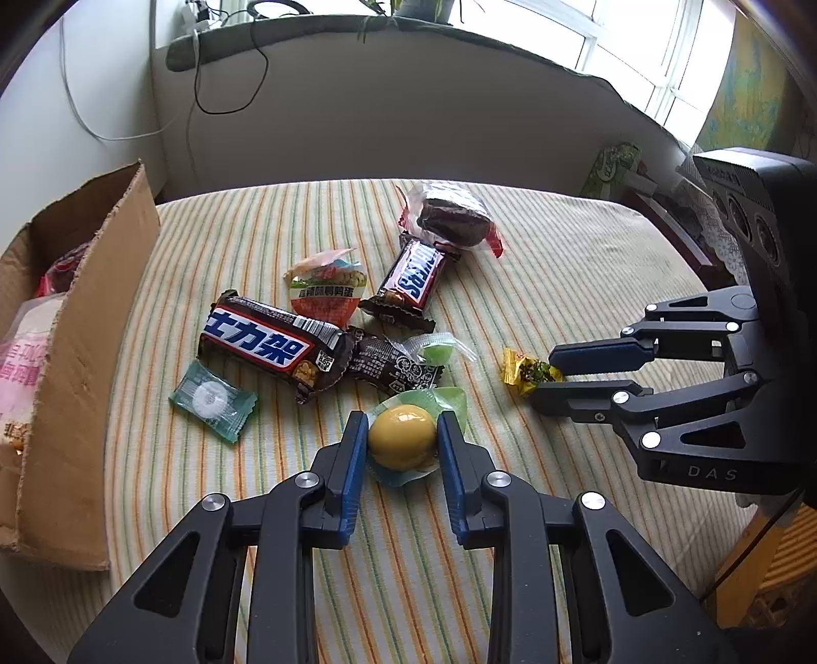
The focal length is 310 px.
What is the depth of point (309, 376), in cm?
13.2
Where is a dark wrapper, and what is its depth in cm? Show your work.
Location: (388, 365)
Endpoints: (378, 389), (397, 347)
Span in the image = √((397 - 378)² + (389 - 347)²) = 46 px
True span ≈ 2.1 cm
Depth = focal length × true span / span in the image = 310 × 2.1 / 46 = 14.2 cm
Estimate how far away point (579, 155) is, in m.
0.646
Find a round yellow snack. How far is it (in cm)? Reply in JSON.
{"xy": [400, 437], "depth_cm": 11.1}
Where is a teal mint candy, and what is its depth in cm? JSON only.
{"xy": [212, 398], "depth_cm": 12.3}
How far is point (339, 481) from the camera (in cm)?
7.9
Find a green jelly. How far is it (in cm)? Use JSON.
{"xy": [436, 352], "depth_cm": 14.6}
